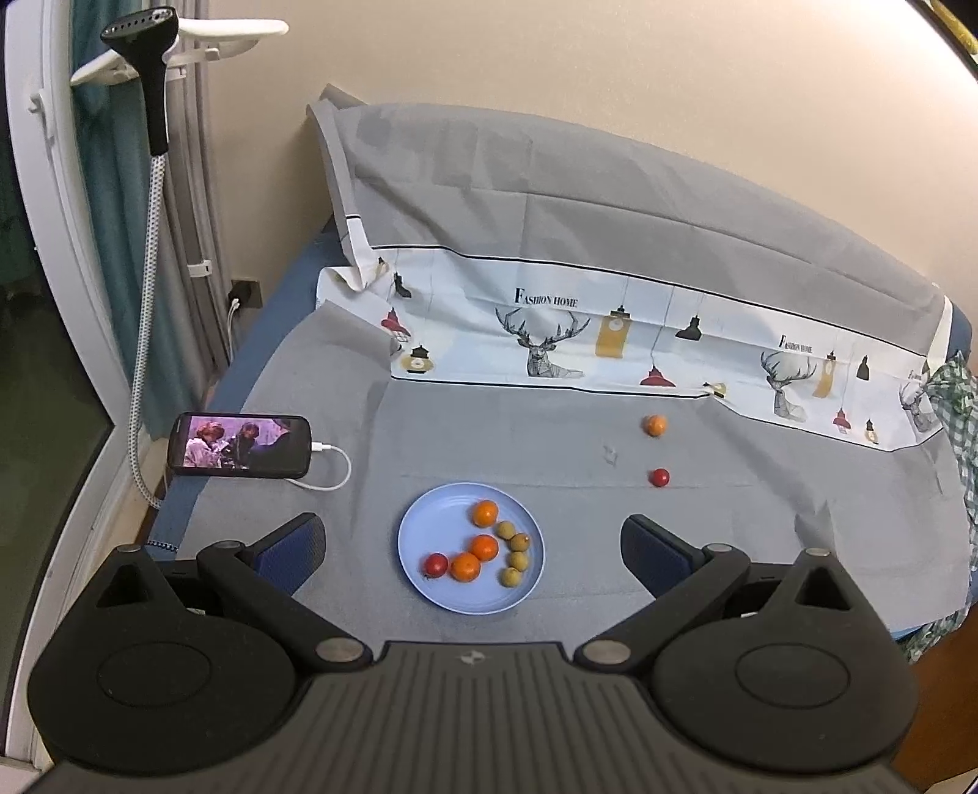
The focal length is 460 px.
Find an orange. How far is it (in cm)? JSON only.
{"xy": [466, 566], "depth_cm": 56.7}
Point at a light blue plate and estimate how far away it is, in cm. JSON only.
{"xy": [436, 522], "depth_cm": 62.9}
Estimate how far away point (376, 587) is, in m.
0.546
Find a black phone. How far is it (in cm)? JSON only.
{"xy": [208, 444], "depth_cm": 44.3}
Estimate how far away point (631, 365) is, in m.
0.928
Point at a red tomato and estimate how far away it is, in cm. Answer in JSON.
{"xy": [436, 564], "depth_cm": 56.8}
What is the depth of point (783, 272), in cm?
80.0
